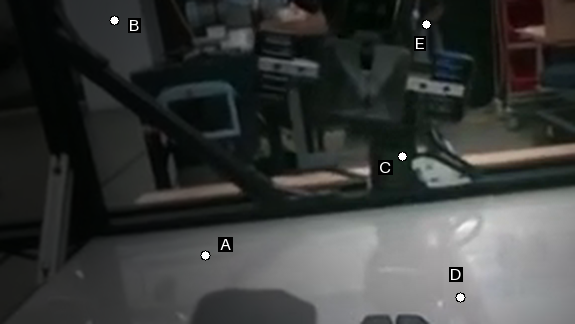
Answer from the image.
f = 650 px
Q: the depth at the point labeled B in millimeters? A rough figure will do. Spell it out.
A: Four thousand seven hundred thirty millimetres.
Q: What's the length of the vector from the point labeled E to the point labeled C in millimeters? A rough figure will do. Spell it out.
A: One hundred ninety-five millimetres.
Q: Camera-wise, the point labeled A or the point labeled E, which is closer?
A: The point labeled E.
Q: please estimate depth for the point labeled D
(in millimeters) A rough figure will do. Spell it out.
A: Five hundred one millimetres.
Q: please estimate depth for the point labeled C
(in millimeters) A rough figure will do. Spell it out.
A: Seven hundred twenty-three millimetres.
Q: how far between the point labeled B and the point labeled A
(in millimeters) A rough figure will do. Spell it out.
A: Four thousand three hundred forty-three millimetres.
